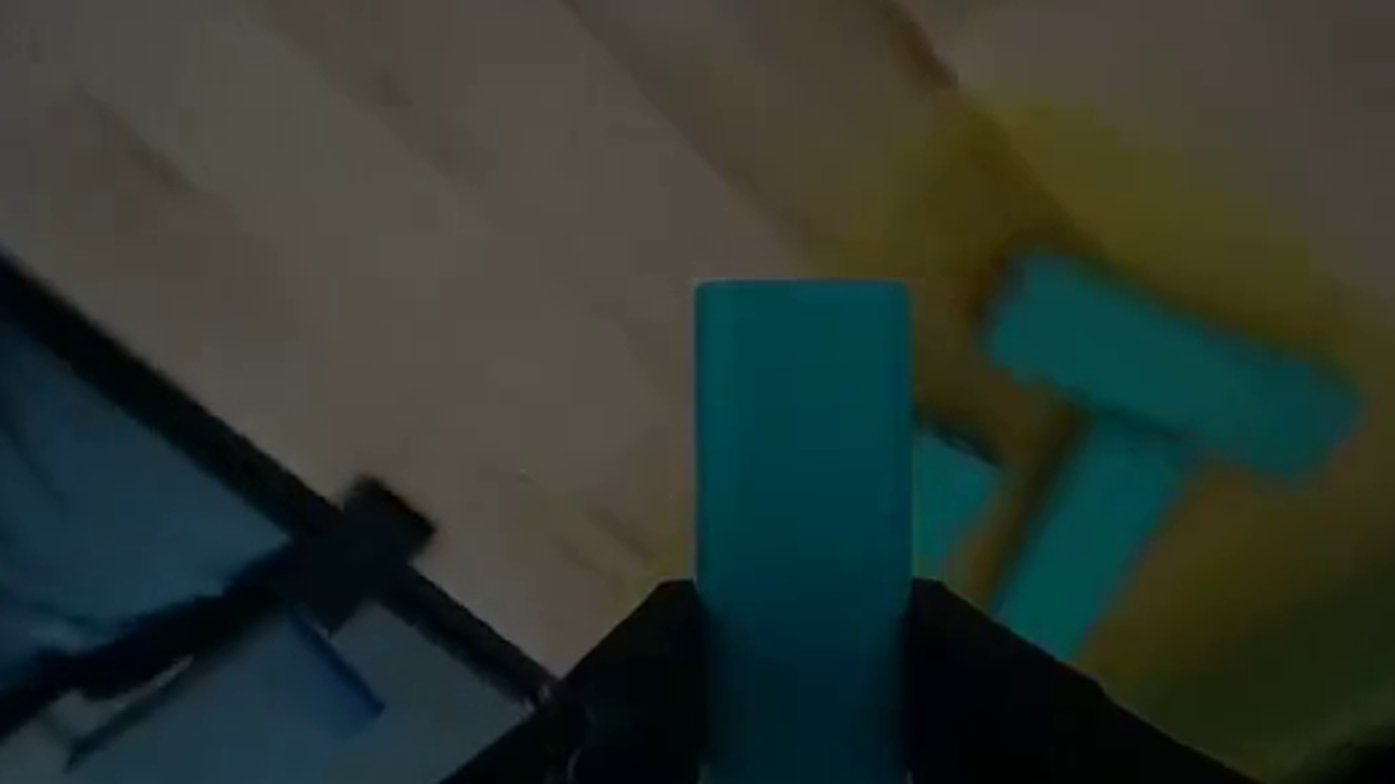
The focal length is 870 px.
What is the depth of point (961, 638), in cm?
8.4
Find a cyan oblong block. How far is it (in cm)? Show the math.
Position in the image: (804, 566)
Opposite edges: (708, 609), (902, 609)
Apparent size = 902 - 708 = 194 px
Actual size ≈ 2.0 cm
Distance from the camera = focal length × actual size / apparent size = 870 × 2.0 / 194 = 9.0 cm
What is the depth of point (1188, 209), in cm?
17.1
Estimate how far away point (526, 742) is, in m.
0.06
